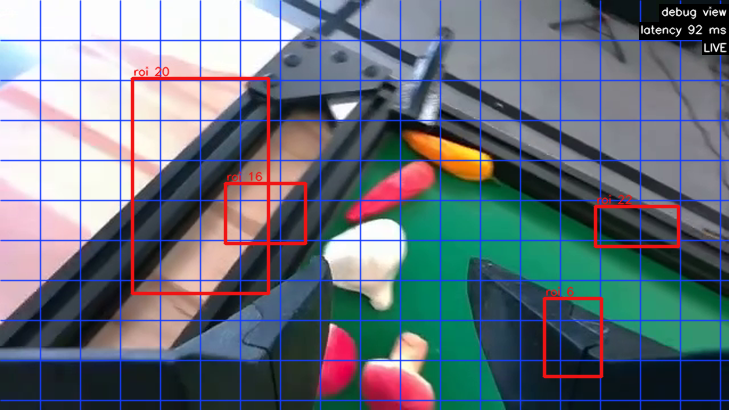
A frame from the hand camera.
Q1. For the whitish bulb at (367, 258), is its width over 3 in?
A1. no

